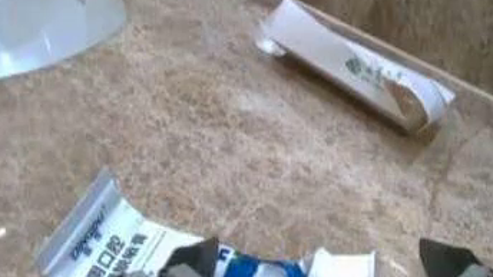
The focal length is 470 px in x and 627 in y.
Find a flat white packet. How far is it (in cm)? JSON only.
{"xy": [356, 76], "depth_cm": 35.9}
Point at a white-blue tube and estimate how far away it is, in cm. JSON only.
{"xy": [128, 247], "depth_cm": 23.2}
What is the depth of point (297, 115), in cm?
35.4
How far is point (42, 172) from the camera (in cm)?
26.3
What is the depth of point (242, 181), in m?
0.285
